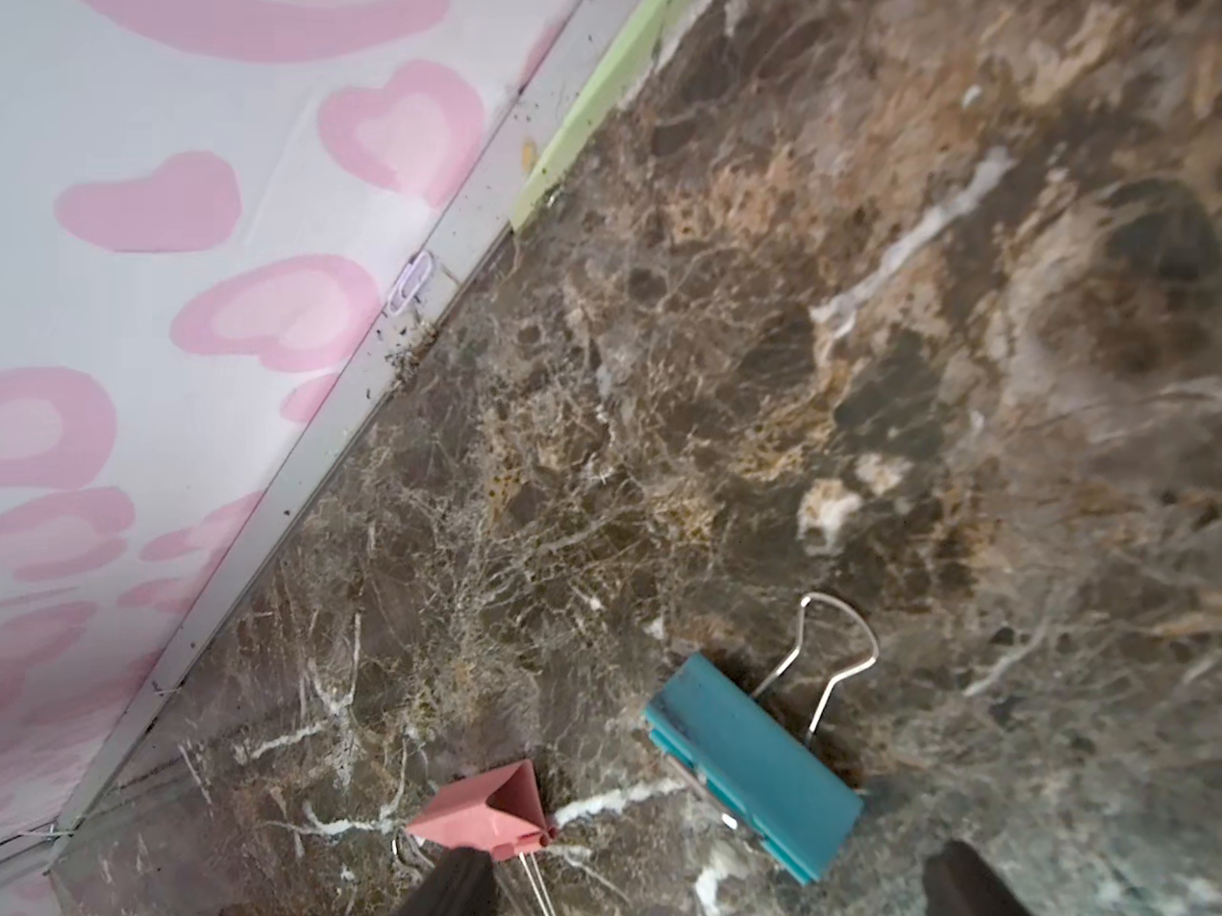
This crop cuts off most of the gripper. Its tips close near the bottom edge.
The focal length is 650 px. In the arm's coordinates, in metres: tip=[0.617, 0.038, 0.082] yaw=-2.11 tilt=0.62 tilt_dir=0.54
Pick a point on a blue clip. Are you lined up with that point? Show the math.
Blue clip: pixel (753, 772)
Spot straight below the gripper: (849, 708)
Offset right in the image ≈ -0.016 m
Offset up in the image ≈ -0.012 m
Image right, in the arm's axes = (cos(yaw), sin(yaw)) = (cos(-2.11), sin(-2.11)) = (-0.513, -0.858)
Image up, in the arm's axes = (-sin(yaw), cos(yaw)) = (0.858, -0.513)
Move = offset right · image right + offset up · image up = -0.016 · (-0.513, -0.858) + (-0.012) · (0.858, -0.513) = (-0.002, 0.020) m
Target = tip + move = (0.617, 0.038) + (-0.002, 0.020) = (0.615, 0.058) m
Distance to move = √((-0.002)² + 0.020²) = 0.02010 m
Lined up (within 0.02 m)? 0.02010 ≥ 0.02, so no
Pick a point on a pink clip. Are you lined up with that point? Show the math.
Pink clip: pixel (485, 812)
Spot straight below the gripper: (849, 708)
Offset right in the image ≈ -0.105 m
Offset up in the image ≈ -0.052 m
Image right, in the arm's axes = (cos(yaw), sin(yaw)) = (cos(-2.11), sin(-2.11)) = (-0.513, -0.858)
Image up, in the arm's axes = (-sin(yaw), cos(yaw)) = (0.858, -0.513)
Move = offset right · image right + offset up · image up = -0.105 · (-0.513, -0.858) + (-0.052) · (0.858, -0.513) = (0.009, 0.117) m
Target = tip + move = (0.617, 0.038) + (0.009, 0.117) = (0.626, 0.155) m
Distance to move = √(0.009² + 0.117²) = 0.117 m
Lined up (within 0.02 m)? 0.117 ≥ 0.02, so no
